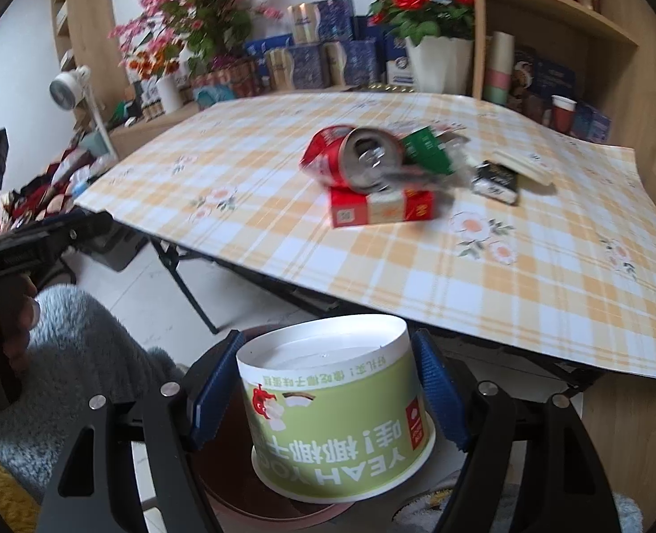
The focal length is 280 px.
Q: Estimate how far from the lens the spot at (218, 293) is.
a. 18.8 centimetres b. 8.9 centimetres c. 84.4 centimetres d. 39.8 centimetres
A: c.
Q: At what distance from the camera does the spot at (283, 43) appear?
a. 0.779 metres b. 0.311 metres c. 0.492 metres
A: a.
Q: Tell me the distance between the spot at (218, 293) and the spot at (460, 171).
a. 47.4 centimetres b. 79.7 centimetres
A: b.
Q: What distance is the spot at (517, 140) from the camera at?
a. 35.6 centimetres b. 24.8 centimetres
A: a.
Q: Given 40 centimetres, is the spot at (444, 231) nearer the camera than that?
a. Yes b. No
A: a.
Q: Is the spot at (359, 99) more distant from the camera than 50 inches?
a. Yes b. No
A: b.
